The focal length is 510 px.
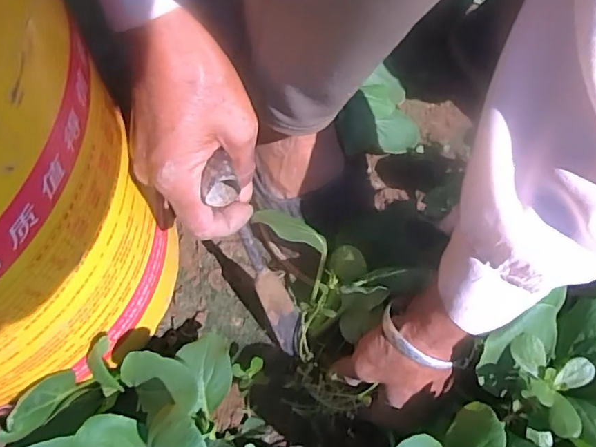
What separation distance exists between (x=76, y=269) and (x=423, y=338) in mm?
209

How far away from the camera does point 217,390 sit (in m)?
0.371

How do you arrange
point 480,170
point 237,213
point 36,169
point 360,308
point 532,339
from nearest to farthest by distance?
point 36,169, point 480,170, point 532,339, point 237,213, point 360,308

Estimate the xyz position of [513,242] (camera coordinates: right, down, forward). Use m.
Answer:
(0.107, 0.010, 0.261)

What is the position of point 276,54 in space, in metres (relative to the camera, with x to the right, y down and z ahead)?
(-0.012, -0.091, 0.276)

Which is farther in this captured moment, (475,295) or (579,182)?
(475,295)

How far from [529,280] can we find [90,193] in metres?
0.232

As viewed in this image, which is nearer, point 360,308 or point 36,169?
point 36,169

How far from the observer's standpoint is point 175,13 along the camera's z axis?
265mm

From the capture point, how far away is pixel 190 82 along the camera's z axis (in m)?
0.274

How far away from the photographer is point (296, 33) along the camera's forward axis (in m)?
0.246

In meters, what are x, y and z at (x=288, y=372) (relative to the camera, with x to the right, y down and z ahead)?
(-0.009, 0.127, 0.439)

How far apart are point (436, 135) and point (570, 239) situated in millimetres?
288

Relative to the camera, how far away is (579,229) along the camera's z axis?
0.255m

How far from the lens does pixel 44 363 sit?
0.306m

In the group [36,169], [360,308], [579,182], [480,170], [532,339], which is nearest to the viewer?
[36,169]

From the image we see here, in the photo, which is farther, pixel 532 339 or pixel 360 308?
pixel 360 308

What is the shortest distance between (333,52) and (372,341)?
19.7cm

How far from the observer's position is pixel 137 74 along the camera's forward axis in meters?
0.284

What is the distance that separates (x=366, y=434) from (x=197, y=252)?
0.211 metres

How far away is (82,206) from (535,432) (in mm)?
278

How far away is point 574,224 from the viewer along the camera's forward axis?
0.831 feet

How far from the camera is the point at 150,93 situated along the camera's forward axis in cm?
27.8
